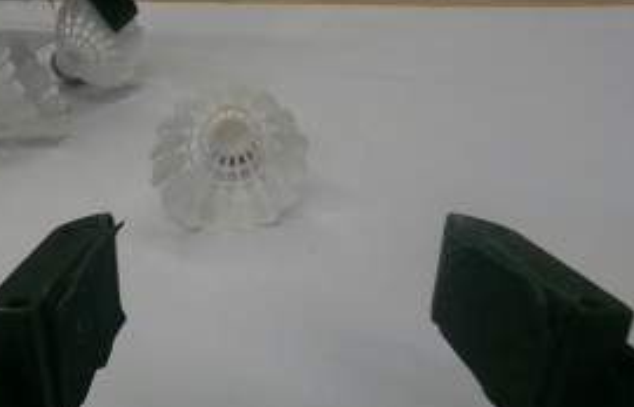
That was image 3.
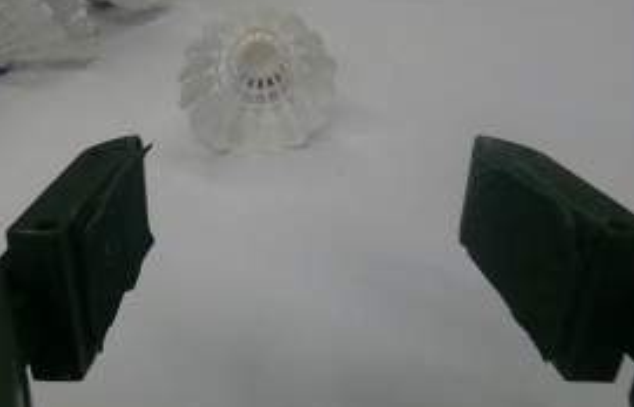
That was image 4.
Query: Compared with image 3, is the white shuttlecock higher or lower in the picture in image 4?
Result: higher
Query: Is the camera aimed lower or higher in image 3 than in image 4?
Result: higher
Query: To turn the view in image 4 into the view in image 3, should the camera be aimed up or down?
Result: up
